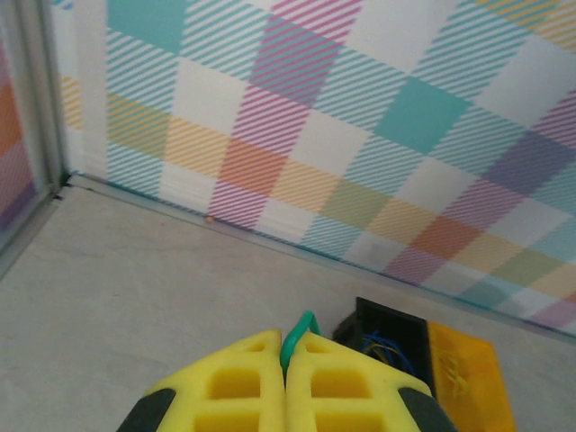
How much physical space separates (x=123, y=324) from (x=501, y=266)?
0.636m

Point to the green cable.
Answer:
(301, 331)

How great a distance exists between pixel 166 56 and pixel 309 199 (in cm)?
28.9

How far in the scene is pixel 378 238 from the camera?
2.044ft

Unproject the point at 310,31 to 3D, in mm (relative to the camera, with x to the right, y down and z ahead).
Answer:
(31, -206, 390)

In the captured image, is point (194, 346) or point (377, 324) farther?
point (377, 324)

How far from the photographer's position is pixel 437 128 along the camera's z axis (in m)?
0.457

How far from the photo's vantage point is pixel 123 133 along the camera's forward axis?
52.1 centimetres

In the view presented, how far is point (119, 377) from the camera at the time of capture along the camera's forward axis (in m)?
0.416

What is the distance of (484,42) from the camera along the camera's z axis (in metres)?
0.378

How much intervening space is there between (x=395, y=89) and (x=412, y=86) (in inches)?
0.78

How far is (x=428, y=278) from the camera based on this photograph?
2.260ft

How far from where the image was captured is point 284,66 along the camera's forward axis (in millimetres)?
421

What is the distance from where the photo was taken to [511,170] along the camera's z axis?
0.490 metres

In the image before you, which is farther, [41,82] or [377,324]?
[377,324]

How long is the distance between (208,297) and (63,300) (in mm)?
186

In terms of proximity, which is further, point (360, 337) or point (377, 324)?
point (377, 324)

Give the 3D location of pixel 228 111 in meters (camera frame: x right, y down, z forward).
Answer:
(-0.073, -0.142, 0.474)
